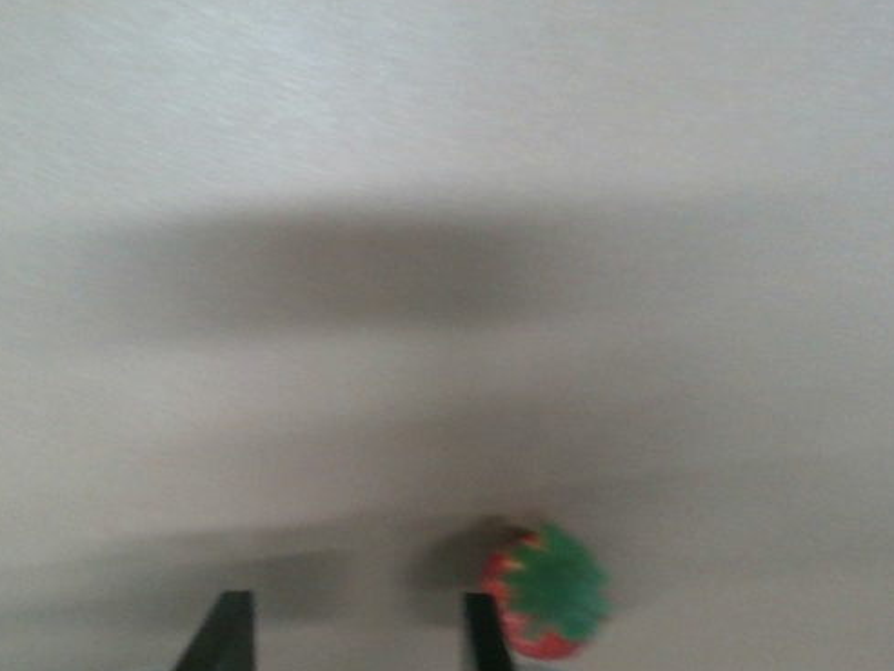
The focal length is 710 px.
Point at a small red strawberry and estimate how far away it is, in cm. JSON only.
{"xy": [546, 582], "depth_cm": 17.7}
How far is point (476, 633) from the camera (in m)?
0.14
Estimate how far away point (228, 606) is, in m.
0.15
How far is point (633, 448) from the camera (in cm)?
18.7
